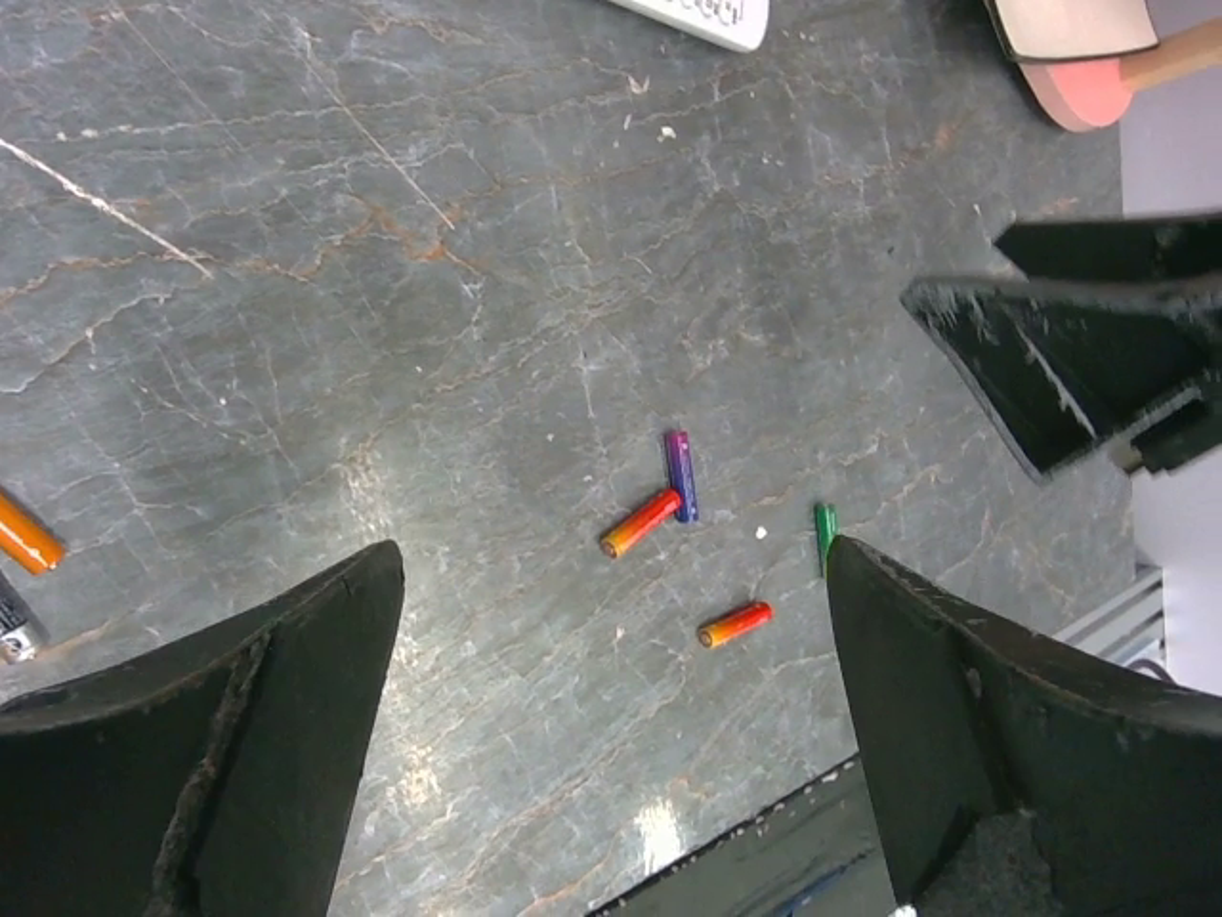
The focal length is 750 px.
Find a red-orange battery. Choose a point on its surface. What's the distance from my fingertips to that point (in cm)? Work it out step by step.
Where the fingertips would meet: at (610, 558), depth ≈ 14.9 cm
Red-orange battery: at (617, 543), depth ≈ 33.2 cm
Ahead = object depth − fingertip depth = 33.2 − 14.9 = 18.3 cm
Right of the fingertips ≈ 0.0 cm
Down from the fingertips ≈ 1.7 cm
Total distance = √(ahead² + right² + down²) = √(18.3² + 0.0² + 1.7²) = 18.4 cm
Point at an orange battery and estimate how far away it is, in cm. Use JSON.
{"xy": [739, 621], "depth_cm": 37.5}
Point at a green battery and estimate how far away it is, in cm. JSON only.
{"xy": [825, 514], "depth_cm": 41.4}
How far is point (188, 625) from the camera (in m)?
0.243
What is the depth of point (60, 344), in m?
0.222
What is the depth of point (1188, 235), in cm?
27.5
